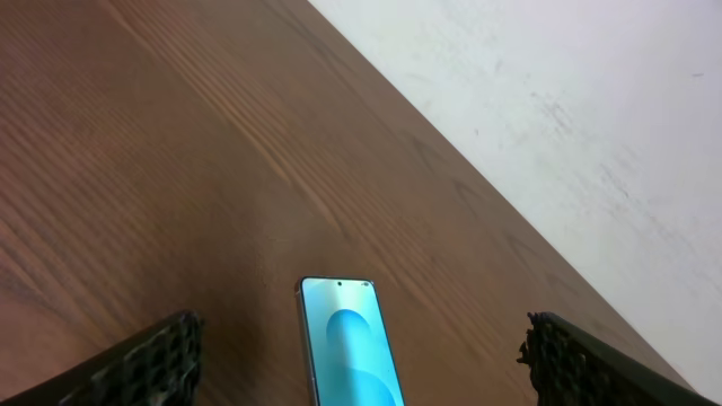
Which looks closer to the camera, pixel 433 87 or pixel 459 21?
pixel 459 21

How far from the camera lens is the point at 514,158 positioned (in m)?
0.597

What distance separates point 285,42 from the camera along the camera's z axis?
462 mm

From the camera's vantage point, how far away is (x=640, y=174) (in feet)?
1.800

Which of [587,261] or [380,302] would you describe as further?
[587,261]

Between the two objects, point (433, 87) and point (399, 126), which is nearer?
point (399, 126)

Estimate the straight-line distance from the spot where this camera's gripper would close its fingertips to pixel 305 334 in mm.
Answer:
161

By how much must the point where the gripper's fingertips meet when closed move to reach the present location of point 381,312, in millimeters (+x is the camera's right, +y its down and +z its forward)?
(15, 56, 205)

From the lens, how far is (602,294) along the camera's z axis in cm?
65.1

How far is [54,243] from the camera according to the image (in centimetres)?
18.7

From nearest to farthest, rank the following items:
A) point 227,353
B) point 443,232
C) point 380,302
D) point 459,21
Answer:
point 227,353
point 380,302
point 443,232
point 459,21

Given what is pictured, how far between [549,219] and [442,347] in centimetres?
40.1

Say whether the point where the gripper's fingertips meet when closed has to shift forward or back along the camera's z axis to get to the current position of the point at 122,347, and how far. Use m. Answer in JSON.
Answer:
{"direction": "back", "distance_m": 0.024}

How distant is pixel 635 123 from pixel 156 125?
605mm

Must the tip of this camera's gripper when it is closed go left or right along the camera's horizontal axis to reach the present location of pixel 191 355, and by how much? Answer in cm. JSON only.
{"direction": "left", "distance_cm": 4.4}

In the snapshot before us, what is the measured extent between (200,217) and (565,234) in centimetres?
59.2

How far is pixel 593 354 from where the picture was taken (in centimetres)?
7.1

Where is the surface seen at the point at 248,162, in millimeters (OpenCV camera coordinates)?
(-96, -34, 304)

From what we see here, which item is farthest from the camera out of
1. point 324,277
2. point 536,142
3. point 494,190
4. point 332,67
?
point 494,190

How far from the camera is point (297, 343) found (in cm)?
24.0

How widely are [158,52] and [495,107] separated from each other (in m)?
0.465

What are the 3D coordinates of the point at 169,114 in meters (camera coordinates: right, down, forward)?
(-0.150, -0.069, 0.281)

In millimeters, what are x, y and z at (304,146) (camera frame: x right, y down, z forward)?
(-60, -57, 363)

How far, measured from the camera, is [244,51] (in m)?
0.392

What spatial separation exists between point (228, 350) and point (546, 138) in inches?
21.43

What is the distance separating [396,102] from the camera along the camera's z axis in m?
0.574

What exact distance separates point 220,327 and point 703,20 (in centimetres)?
64.4
